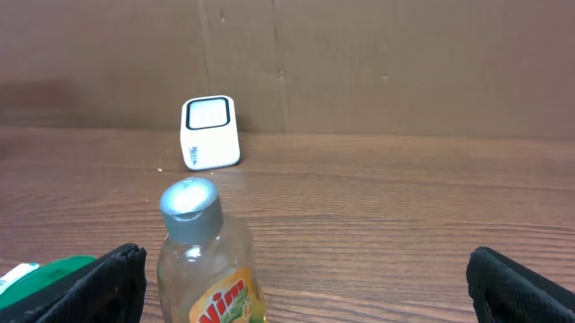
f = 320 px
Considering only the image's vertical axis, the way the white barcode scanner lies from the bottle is up.
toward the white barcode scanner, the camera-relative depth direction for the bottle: farther
